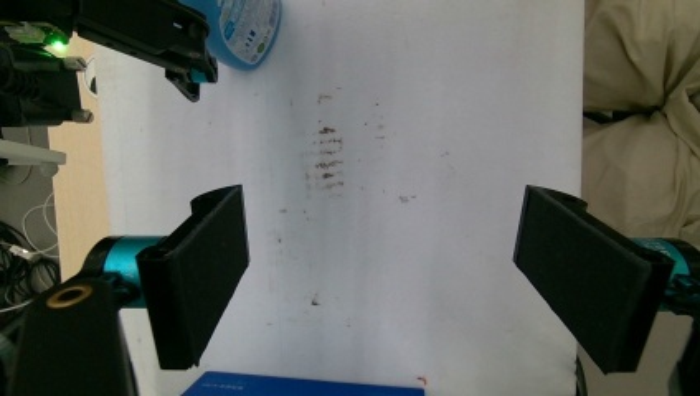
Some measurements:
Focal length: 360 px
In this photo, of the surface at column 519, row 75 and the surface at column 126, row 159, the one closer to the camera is the surface at column 519, row 75.
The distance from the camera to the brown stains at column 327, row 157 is 36.7 cm.
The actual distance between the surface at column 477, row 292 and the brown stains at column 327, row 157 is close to 20.2 cm.
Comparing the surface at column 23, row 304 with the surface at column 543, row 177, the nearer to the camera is the surface at column 543, row 177.
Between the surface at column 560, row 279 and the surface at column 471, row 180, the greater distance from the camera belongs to the surface at column 471, row 180.
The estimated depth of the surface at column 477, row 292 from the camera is 35.4 cm.
